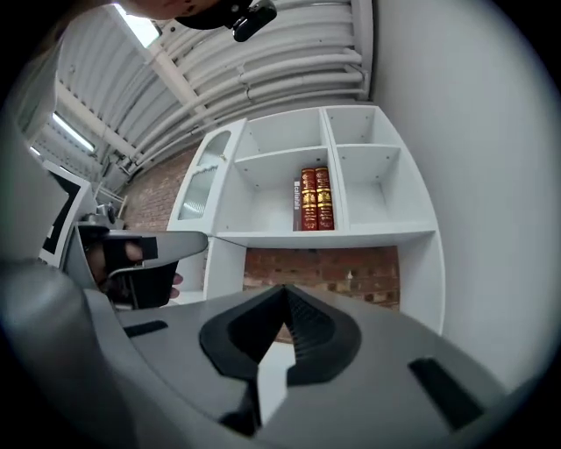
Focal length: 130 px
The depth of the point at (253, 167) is 55.5 cm.
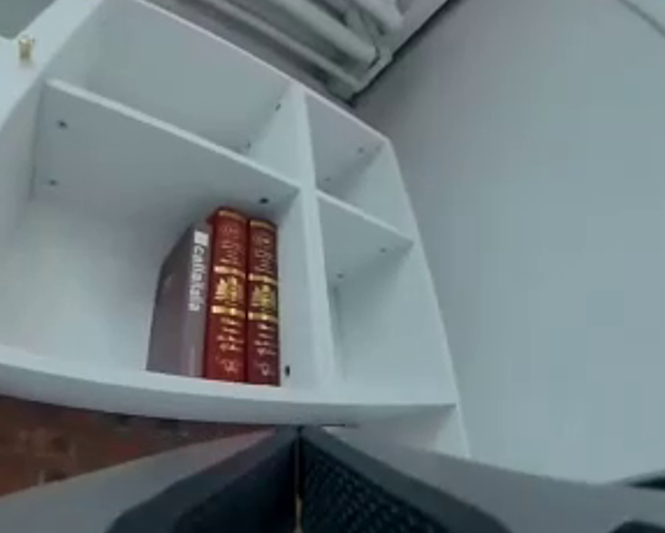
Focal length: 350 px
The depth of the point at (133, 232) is 54.8 cm.
